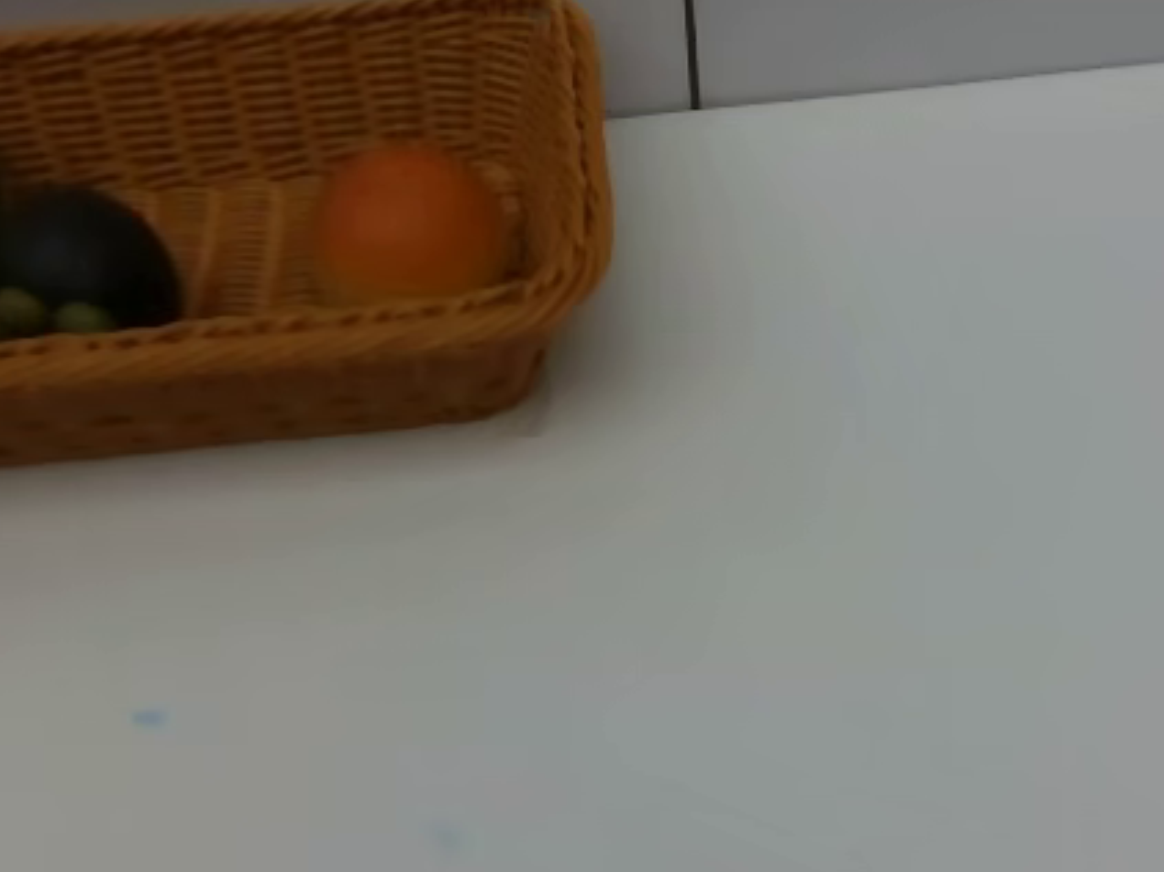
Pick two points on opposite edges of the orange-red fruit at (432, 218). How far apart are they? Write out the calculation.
True size ≈ 6.3 cm
Endpoints: (318, 225), (505, 215)
Apparent size = √((505 - 318)² + (225 - 215)²) = 187 px
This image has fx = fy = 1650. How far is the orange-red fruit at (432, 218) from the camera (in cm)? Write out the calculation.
Distance from the camera = focal length × true size / apparent size = 1650 × 6.3 / 187 = 55.6 cm
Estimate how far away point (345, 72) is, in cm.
62.5
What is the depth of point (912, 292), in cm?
58.8
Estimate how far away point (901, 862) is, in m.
0.426
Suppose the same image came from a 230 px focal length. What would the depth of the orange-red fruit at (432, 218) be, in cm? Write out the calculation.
Distance from the camera = focal length × true size / apparent size = 230 × 6.3 / 187 = 7.7 cm
